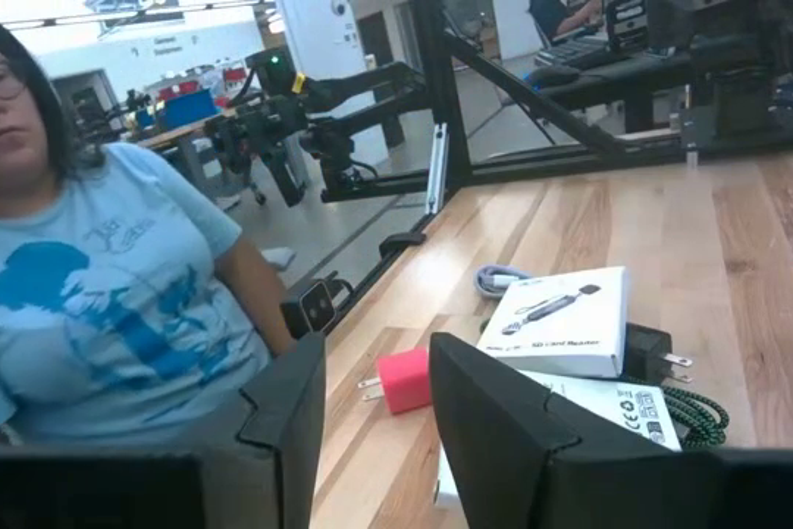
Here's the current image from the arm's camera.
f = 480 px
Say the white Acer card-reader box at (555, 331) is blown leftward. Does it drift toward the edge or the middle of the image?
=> the middle
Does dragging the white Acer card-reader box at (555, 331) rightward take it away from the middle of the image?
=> yes
